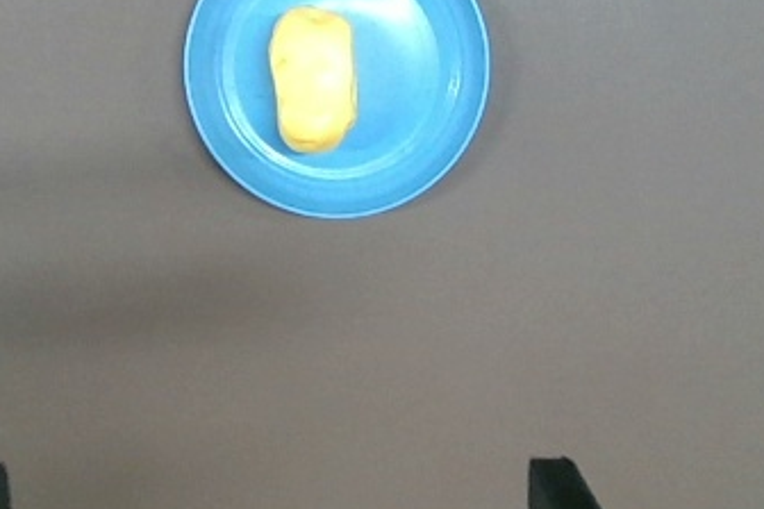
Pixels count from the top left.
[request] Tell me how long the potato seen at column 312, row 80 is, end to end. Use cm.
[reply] It comes to about 9.1 cm.
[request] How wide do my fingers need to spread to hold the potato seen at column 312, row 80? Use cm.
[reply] Probably around 5.2 cm.
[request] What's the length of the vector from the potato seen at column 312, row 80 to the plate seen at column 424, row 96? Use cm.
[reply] That's roughly 8.7 cm.
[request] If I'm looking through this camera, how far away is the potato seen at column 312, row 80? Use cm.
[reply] Approximately 54.1 cm.
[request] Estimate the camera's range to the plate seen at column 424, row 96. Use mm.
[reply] About 587 mm.
